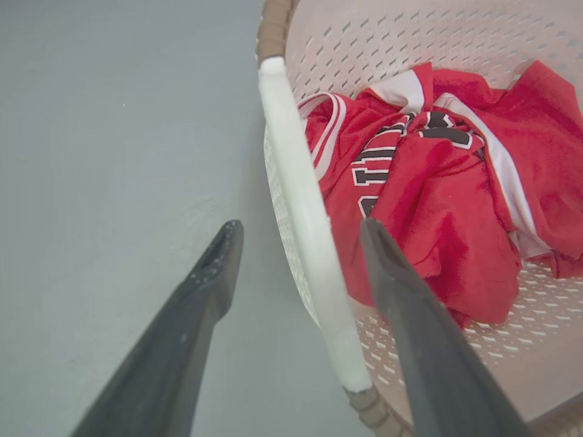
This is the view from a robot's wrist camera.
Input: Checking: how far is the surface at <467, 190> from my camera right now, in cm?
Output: I'd estimate 21.9 centimetres.
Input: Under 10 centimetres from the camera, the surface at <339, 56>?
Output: Nope.
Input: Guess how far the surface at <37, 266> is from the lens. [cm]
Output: That's 24.4 centimetres.
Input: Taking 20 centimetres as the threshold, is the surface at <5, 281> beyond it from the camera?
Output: Yep.
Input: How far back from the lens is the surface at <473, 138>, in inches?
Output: The camera is 9.0 inches from the surface at <473, 138>.
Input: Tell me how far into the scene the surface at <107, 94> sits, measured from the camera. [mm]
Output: I'd estimate 258 millimetres.
